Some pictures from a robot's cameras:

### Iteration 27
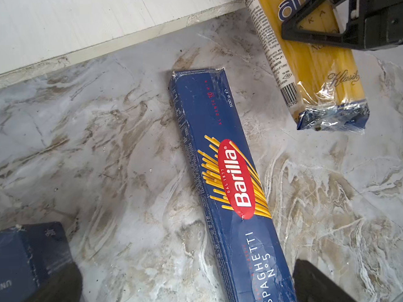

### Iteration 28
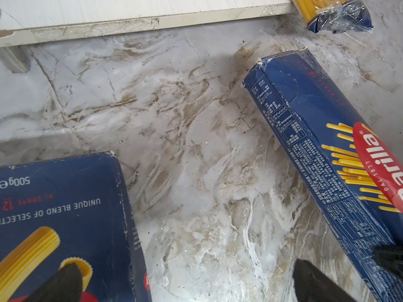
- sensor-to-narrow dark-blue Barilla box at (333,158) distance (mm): 192
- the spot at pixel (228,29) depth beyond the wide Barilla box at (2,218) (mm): 191
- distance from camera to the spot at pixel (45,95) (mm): 225
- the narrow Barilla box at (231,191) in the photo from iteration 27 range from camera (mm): 230
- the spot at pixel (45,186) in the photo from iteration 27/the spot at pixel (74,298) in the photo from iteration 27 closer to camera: spot at pixel (74,298) in the photo from iteration 27
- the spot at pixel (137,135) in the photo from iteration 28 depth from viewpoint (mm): 244
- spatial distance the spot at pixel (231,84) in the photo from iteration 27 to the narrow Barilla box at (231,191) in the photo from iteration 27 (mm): 153
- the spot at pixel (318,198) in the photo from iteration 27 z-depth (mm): 300
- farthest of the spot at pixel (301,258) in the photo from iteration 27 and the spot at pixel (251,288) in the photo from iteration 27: spot at pixel (301,258) in the photo from iteration 27
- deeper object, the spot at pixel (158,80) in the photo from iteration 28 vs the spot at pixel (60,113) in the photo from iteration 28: spot at pixel (158,80) in the photo from iteration 28
